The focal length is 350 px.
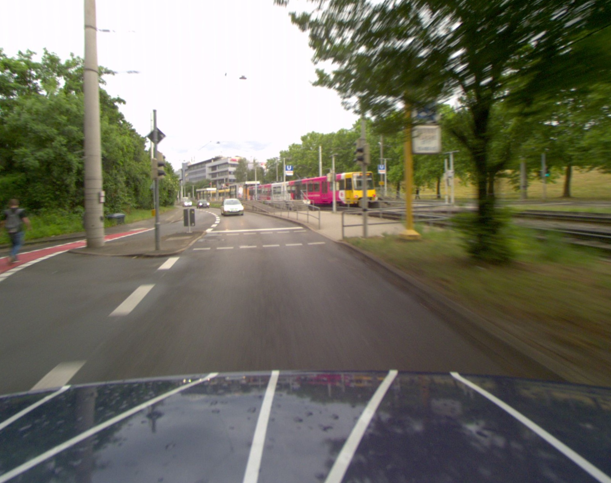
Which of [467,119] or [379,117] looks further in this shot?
[379,117]

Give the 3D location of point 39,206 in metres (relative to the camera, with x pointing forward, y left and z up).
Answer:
(19.86, 16.32, 2.11)

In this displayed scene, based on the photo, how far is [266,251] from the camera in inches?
407

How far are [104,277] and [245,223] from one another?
13.2 m

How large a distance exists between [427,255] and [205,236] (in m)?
9.16

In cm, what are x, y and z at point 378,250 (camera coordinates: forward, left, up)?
(913, -177, -18)

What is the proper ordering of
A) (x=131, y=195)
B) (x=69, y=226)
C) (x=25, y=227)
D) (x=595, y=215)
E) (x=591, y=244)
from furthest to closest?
(x=131, y=195)
(x=69, y=226)
(x=595, y=215)
(x=591, y=244)
(x=25, y=227)

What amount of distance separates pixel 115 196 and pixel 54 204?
4.05 meters

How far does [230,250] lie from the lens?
10.9 meters

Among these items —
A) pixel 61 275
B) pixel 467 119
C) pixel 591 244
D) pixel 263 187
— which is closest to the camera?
pixel 467 119

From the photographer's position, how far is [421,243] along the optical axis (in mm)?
9890

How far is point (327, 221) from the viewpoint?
18.7 metres

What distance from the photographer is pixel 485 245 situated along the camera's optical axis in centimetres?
616

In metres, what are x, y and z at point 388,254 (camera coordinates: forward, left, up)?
(8.45, -1.87, -0.27)

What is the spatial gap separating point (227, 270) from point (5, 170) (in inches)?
1061

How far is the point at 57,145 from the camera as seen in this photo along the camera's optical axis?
693 inches

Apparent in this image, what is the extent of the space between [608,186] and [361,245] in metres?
49.5

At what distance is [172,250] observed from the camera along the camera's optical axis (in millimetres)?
11173

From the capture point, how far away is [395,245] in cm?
979

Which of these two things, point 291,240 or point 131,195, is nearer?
point 291,240

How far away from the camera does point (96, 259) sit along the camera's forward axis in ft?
33.6

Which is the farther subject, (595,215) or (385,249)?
(595,215)

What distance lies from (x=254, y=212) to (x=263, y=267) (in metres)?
25.3
